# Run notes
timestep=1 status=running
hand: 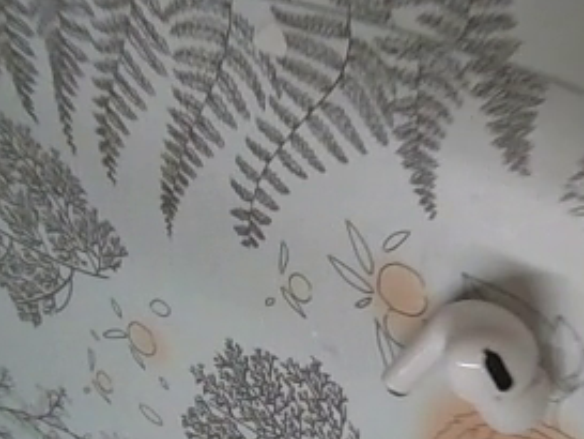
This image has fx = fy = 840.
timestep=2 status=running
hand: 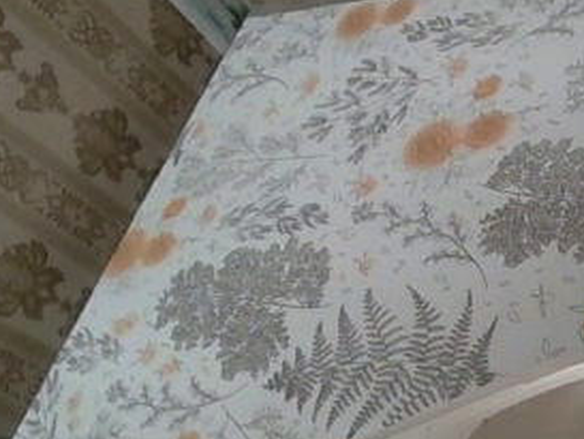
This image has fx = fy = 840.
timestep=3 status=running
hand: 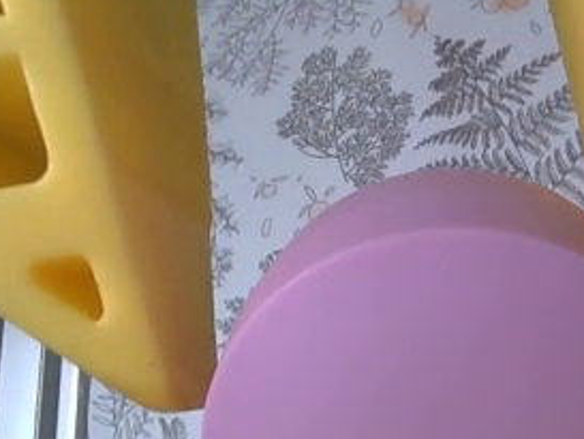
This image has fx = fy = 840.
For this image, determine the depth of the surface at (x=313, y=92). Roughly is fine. 363 mm
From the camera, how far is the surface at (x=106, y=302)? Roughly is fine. 72 mm
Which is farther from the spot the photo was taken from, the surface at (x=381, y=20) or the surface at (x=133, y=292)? the surface at (x=381, y=20)
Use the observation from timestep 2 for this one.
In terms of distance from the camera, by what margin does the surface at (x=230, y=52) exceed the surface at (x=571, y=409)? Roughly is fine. 695 mm
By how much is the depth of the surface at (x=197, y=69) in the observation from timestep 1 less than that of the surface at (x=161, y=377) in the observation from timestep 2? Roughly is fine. 431 mm
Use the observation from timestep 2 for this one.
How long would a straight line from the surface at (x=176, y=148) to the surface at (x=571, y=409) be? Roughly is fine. 674 mm
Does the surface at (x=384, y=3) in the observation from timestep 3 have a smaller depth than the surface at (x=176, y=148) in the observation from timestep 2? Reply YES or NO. YES
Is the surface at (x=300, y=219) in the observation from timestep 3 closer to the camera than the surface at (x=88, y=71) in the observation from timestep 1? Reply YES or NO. NO
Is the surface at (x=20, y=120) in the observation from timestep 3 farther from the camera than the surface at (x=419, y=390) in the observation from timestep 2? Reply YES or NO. NO
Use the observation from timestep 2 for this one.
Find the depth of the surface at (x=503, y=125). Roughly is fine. 529 mm
